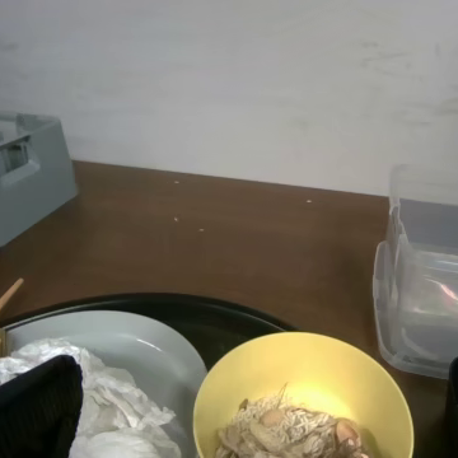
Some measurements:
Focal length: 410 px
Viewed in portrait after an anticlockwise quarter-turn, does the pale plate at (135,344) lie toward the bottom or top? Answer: bottom
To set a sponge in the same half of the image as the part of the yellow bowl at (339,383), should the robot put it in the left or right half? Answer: right
